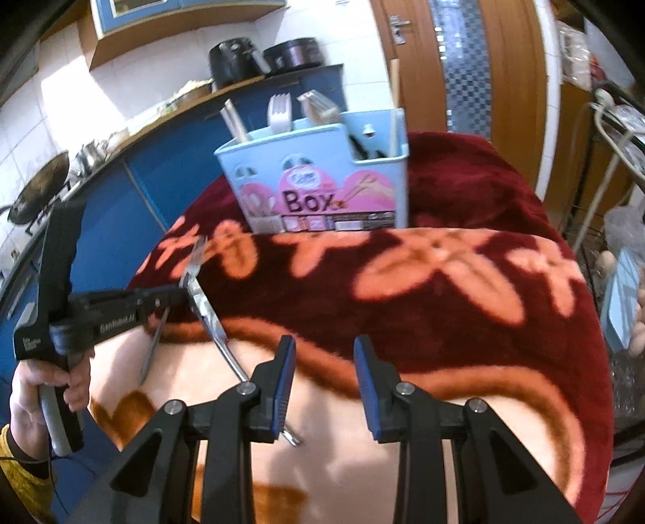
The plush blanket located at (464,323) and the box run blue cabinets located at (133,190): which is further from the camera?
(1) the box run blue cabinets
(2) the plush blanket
(1)
